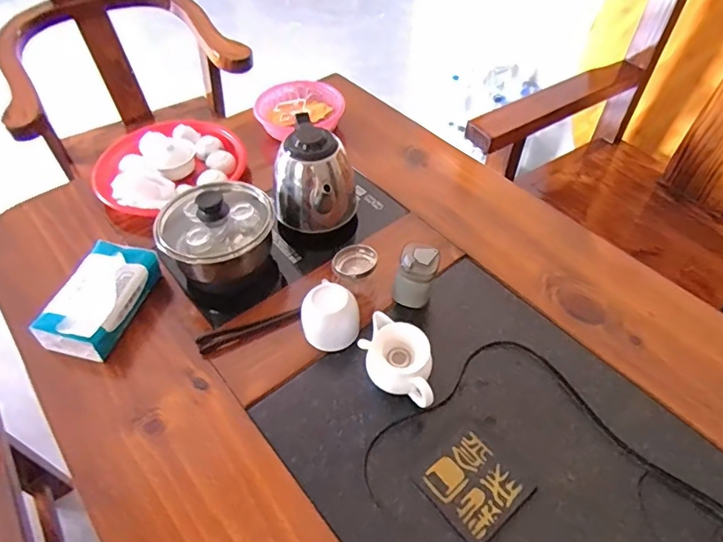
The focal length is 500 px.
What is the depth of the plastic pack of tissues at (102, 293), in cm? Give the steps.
Endpoints: (134, 247), (62, 354)
True span: about 17.7 cm
Span in the image = sqrt((134 - 62)^2 + (354 - 247)^2) = 129 px
Distance from the camera = focal length * true span / span in the image = 500 * 17.7 / 129 = 68.6 cm
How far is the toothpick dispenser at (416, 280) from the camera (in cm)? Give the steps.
Endpoints: (424, 244), (407, 307)
True span: about 9.0 cm
Span in the image = sqrt((424 - 407)^2 + (307 - 244)^2) = 65 px
Distance from the camera = focal length * true span / span in the image = 500 * 9.0 / 65 = 69.2 cm
